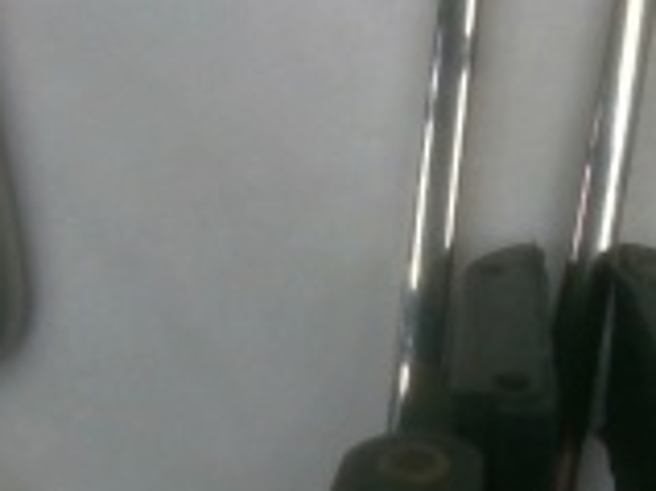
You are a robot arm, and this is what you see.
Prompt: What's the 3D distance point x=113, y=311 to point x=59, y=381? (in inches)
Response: 0.5 inches

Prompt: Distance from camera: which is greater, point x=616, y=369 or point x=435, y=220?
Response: Point x=435, y=220

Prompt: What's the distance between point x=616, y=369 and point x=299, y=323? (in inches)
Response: 1.6 inches

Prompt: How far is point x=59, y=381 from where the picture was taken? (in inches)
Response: 4.7 inches

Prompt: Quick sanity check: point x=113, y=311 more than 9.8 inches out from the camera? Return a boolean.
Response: False

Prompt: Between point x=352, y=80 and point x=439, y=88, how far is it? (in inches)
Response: 0.4 inches

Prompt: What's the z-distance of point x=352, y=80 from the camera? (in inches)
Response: 4.2 inches

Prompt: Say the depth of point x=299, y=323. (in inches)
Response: 4.4 inches

